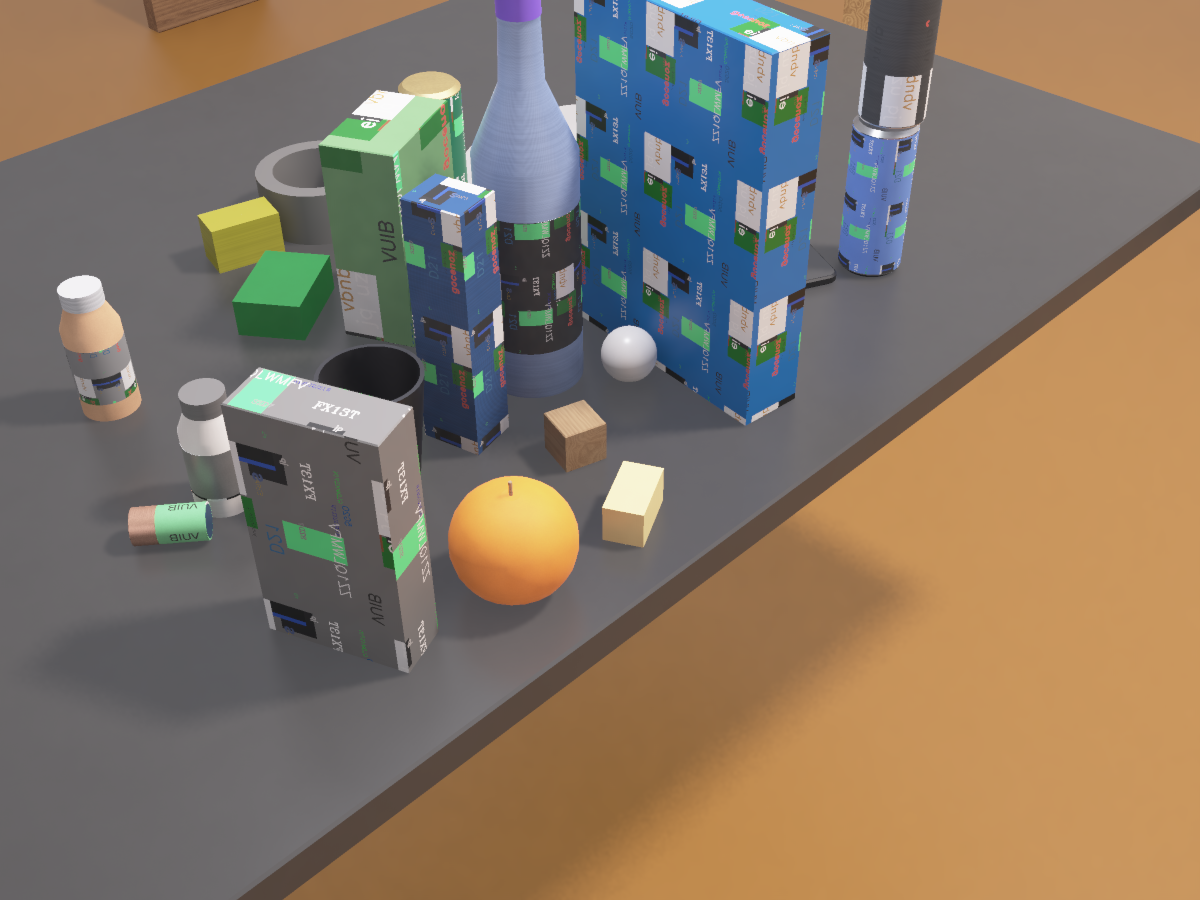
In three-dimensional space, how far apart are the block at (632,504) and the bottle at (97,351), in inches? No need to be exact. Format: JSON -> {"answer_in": 16}
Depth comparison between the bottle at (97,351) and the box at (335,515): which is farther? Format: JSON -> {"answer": "bottle"}
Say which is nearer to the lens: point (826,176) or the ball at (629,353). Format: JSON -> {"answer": "ball at (629,353)"}
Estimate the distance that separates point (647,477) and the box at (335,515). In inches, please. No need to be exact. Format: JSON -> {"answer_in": 10}
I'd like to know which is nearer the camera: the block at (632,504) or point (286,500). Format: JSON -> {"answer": "point (286,500)"}
